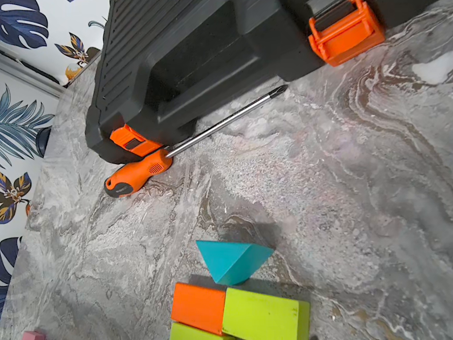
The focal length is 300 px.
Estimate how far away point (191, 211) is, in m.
0.301
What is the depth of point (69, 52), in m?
0.752
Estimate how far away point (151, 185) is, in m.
0.369
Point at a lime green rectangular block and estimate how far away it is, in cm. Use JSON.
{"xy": [269, 321], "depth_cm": 19.5}
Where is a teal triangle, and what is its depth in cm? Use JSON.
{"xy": [234, 260], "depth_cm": 21.1}
